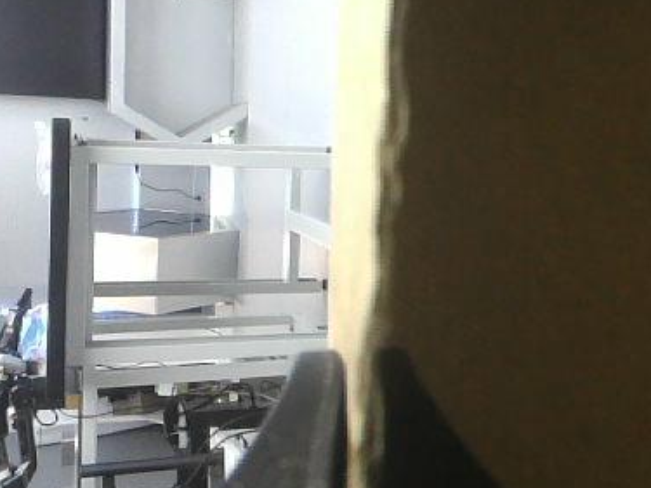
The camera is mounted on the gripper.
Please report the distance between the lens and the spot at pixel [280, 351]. Approximately 257.2cm.
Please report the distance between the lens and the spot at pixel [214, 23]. Approximately 442.7cm.
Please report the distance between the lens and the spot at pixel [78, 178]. Approximately 221.9cm.
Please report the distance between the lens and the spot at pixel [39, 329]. Approximately 237.1cm.
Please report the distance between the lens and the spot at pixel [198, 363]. Approximately 248.2cm.
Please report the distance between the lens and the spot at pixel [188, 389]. Approximately 277.5cm.
